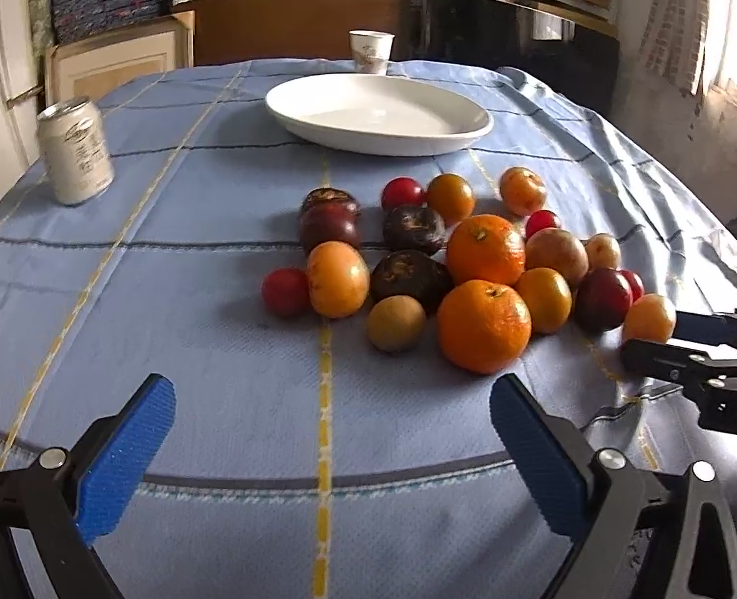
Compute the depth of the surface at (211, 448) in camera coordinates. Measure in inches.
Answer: 5.6 inches.
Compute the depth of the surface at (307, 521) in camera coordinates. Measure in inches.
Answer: 4.8 inches.
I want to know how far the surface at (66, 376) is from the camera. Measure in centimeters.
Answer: 15.7 centimeters.
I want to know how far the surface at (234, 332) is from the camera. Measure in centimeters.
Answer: 19.5 centimeters.
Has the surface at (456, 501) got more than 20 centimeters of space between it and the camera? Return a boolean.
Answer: False
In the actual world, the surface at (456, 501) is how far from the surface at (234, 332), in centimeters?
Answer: 13.8 centimeters.
